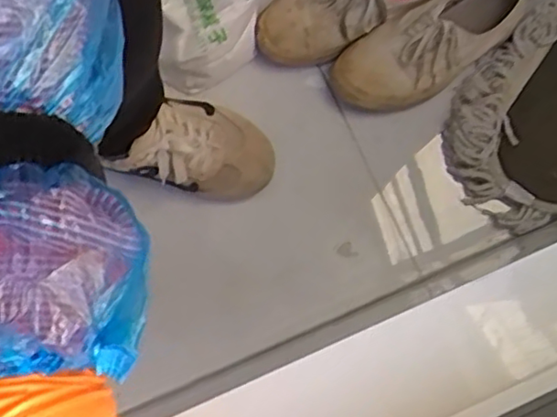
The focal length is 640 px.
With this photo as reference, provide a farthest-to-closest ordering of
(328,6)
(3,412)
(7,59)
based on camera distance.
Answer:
(328,6) > (7,59) > (3,412)

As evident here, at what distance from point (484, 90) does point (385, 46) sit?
13.0cm

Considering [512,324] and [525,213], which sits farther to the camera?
[525,213]

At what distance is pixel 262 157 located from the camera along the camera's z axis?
0.666m

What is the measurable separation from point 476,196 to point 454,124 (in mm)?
87

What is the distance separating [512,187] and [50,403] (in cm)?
63.7

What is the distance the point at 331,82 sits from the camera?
70.9 centimetres

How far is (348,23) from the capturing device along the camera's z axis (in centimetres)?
69.5

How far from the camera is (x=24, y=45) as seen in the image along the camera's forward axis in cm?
16.8

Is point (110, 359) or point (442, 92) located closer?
point (110, 359)

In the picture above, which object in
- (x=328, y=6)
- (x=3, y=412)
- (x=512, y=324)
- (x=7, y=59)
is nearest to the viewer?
(x=3, y=412)

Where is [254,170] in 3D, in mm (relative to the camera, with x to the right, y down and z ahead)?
(-25, -40, 674)

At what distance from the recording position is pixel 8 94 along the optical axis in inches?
6.62

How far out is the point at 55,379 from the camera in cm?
15.5

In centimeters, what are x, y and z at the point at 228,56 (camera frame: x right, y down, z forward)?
(-5.5, -16.5, 69.6)

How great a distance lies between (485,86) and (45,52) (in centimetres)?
64.7

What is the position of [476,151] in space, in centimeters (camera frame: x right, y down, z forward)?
(21.6, -6.2, 70.5)

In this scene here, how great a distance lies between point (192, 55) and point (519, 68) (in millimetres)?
381

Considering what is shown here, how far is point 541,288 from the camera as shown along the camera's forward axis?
31.0 centimetres

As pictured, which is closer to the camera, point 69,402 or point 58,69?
point 69,402

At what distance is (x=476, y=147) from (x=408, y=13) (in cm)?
16.3

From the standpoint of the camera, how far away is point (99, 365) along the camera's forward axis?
0.555ft

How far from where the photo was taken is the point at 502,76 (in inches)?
29.81
